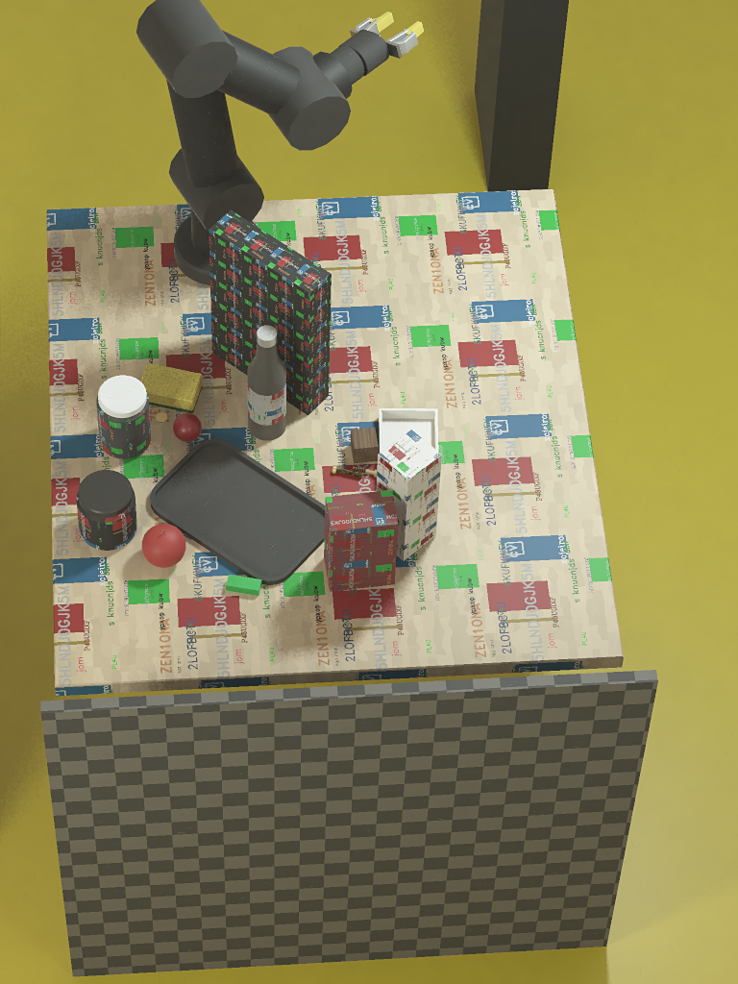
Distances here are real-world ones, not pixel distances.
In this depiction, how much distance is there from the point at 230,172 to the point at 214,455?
1.459 ft

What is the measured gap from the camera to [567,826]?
14.873 feet

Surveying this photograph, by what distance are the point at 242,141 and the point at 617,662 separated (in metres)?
1.799

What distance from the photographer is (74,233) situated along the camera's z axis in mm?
4918

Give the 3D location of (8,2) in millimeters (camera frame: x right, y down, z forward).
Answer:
(-732, -994, 6080)

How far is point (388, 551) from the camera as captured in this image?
445.1 centimetres

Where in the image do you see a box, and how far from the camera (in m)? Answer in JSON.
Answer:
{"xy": [411, 489], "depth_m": 4.411}

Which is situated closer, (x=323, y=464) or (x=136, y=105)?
(x=323, y=464)

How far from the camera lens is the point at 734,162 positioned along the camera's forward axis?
587.5 centimetres

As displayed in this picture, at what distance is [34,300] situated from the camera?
18.461ft

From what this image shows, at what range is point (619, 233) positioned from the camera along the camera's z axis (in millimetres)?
5761

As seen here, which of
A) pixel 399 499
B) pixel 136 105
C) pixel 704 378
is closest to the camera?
pixel 399 499

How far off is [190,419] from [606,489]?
104.3cm

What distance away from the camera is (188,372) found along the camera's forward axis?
4714 millimetres

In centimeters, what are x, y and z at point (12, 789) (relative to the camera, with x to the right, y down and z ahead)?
(-59.6, 49.7, 501.1)

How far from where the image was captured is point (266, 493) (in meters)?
4.616

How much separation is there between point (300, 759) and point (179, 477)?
553 millimetres

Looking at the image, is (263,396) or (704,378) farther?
(704,378)
